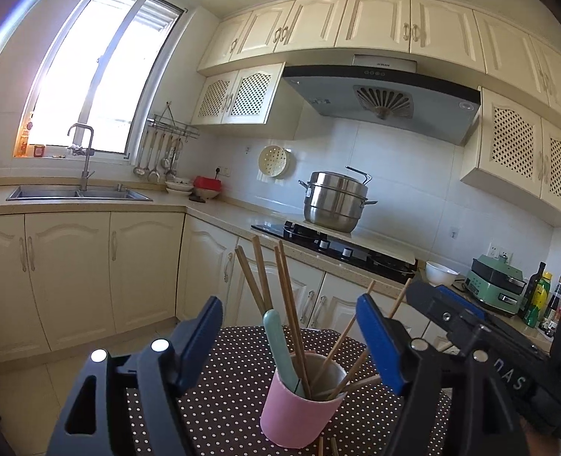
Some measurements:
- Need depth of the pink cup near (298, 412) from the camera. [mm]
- 166 mm.
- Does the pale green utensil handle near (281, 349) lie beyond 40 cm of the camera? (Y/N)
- N
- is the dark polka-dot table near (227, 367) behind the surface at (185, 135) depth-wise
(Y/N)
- N
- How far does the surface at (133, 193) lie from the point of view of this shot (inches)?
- Roughly 44.9 in.
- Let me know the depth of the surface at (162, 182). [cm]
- Looks like 148.7 cm.
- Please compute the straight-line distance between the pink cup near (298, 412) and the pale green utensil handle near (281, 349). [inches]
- The distance is about 2.8 in.
